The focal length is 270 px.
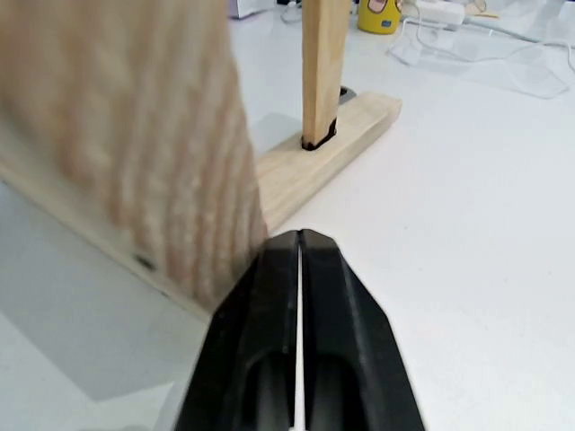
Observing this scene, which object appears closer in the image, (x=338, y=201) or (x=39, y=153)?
(x=39, y=153)

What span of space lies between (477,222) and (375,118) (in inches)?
4.48

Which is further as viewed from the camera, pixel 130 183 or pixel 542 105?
pixel 542 105

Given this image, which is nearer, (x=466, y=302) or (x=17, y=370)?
(x=17, y=370)

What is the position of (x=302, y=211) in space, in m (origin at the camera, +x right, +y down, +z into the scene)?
(0.007, -0.011, 0.187)

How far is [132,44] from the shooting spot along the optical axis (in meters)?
0.047

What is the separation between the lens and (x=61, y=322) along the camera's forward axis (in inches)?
5.15

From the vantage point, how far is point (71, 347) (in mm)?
124

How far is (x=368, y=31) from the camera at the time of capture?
461mm

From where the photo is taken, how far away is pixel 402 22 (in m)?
0.506

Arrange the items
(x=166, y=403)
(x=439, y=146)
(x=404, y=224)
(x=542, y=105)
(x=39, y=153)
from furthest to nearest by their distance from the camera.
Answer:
(x=542, y=105), (x=439, y=146), (x=404, y=224), (x=166, y=403), (x=39, y=153)

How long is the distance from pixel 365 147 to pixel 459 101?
6.66 inches

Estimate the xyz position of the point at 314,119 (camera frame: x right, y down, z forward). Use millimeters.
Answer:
(15, -71, 180)

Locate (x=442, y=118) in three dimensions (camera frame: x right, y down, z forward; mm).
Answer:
(154, -112, 280)

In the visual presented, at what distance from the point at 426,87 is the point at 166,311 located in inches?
14.37

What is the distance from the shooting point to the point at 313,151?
19.8 cm

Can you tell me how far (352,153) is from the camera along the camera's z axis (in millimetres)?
214

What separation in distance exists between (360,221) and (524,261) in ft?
0.328

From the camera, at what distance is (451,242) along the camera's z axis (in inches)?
6.82

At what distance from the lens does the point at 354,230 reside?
0.177 meters

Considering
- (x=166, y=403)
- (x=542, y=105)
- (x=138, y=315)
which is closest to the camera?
(x=166, y=403)
